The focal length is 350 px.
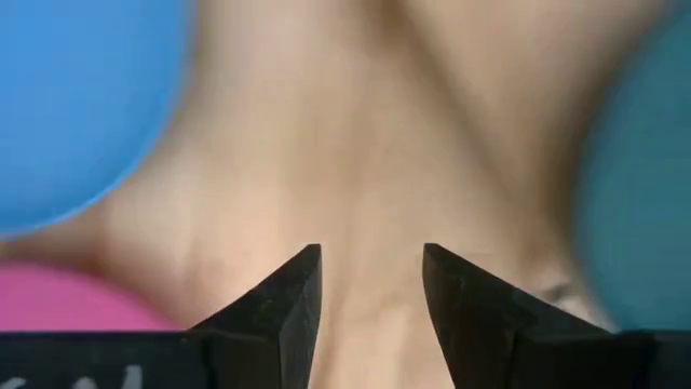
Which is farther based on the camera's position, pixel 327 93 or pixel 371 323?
pixel 371 323

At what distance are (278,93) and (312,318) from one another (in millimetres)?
120

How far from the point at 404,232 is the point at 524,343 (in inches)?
5.78

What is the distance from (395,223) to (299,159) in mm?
66

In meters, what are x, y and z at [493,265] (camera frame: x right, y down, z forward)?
(0.095, 0.043, 0.219)

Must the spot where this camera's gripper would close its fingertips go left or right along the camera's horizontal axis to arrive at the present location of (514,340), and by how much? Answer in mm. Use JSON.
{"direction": "right", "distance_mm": 19}

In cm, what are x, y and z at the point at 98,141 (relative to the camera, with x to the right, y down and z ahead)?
(-11.7, -2.7, 16.6)

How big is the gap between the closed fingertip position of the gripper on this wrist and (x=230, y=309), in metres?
0.054

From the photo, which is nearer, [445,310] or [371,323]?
[445,310]

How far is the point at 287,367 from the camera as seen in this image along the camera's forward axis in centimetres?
6.9

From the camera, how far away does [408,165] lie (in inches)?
7.61

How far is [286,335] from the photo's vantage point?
0.218 ft

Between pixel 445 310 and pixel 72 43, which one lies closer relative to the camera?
pixel 445 310

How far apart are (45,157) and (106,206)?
34 mm

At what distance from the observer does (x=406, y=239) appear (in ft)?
0.672

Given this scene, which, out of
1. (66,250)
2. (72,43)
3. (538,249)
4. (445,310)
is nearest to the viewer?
(445,310)

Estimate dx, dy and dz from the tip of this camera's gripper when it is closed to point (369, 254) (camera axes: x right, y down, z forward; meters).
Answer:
(0.005, 0.015, 0.095)

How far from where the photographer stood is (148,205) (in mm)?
180

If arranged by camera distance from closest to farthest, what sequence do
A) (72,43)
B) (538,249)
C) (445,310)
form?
(445,310) → (72,43) → (538,249)

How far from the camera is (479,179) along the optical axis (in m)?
0.202

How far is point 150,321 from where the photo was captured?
19.3 centimetres

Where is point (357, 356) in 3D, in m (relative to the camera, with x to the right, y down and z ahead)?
(0.010, 0.101, 0.220)

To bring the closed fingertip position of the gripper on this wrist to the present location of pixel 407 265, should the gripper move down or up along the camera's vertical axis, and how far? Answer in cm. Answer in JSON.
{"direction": "down", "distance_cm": 2.3}

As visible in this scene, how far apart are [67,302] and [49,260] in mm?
24

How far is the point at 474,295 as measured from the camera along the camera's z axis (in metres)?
0.073

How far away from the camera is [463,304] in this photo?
3.08 inches

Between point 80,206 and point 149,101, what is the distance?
5.7 cm
